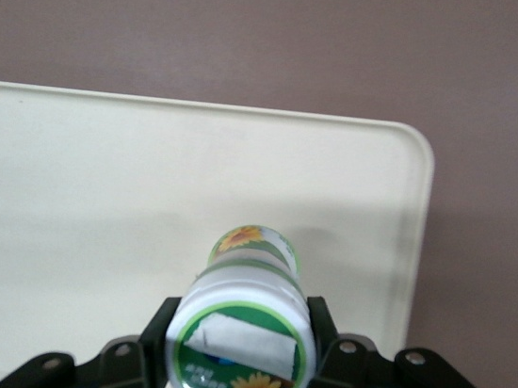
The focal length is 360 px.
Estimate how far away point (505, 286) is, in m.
0.305
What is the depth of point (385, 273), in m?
0.302
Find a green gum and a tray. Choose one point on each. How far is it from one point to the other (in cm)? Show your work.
Green gum: pixel (243, 321), depth ≈ 12.3 cm
Tray: pixel (76, 175), depth ≈ 29.7 cm
Difference across the image ≈ 15.9 cm
Depth difference = 29.7 − 12.3 = 17.4 cm
Distance = √(difference across the image² + depth difference²) = √(15.9² + 17.4²) = 23.6 cm
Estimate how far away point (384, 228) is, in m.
0.298
